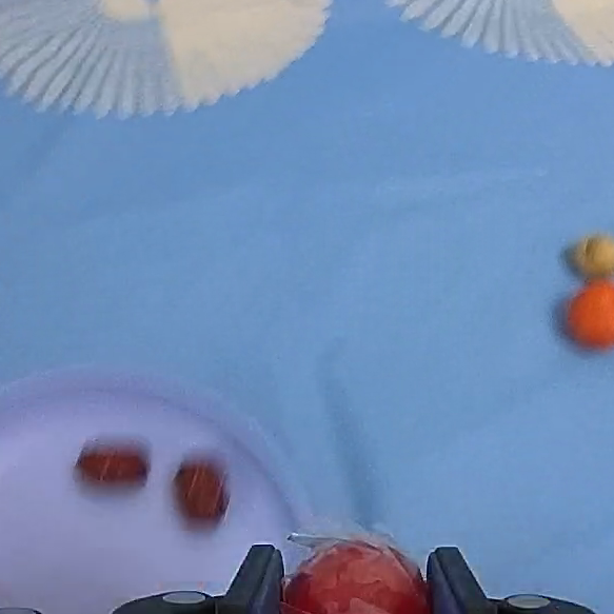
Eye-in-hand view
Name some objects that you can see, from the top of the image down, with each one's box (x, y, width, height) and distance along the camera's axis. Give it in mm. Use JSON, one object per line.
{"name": "brown date", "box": [75, 443, 75, 47], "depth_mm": 340}
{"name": "brown date", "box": [174, 459, 55, 69], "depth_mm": 337}

